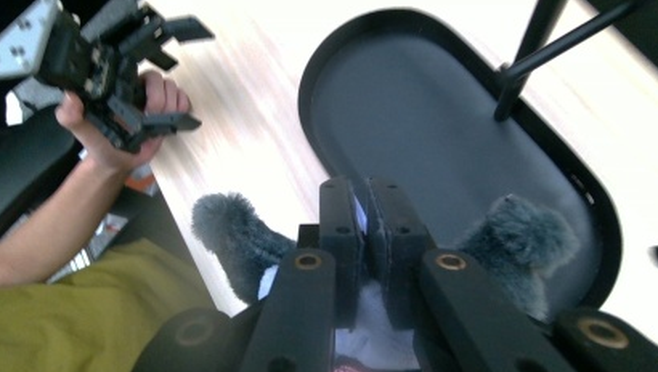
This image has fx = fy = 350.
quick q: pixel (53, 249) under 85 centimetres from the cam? Yes.
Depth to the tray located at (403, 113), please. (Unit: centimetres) Looks like 31.7 centimetres.
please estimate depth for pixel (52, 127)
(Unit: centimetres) It's roughly 43.0 centimetres from the lens.
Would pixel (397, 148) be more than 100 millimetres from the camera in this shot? Yes.
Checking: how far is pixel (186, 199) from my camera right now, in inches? Maybe 14.9 inches.
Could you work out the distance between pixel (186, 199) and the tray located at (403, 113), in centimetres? roughly 24.5 centimetres
